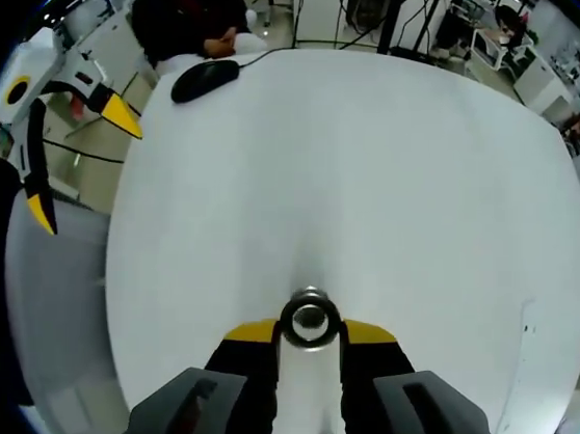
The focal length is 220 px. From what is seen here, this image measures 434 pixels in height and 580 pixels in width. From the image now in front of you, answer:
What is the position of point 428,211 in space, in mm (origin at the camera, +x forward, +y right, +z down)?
(205, 149, -8)

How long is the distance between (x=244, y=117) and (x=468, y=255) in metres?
0.313

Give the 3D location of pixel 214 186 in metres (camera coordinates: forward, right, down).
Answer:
(0.226, -0.081, -0.033)

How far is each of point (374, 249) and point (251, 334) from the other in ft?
0.496

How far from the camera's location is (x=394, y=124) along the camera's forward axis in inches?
9.45

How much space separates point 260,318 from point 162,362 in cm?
13.2

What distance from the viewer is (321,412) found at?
0.152m

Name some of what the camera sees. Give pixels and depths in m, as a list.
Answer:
- large washer [309,318]: 0.125 m

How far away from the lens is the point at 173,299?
193 millimetres

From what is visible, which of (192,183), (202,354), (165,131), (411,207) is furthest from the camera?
(165,131)

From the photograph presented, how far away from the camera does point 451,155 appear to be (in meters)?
0.225

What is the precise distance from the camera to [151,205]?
226 millimetres

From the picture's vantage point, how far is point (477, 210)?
202mm

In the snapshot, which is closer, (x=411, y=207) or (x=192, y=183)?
(x=411, y=207)

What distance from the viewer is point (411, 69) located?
27.9cm

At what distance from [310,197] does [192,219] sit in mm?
124

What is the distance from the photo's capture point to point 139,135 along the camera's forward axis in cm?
14.8

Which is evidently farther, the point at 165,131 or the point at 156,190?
the point at 165,131
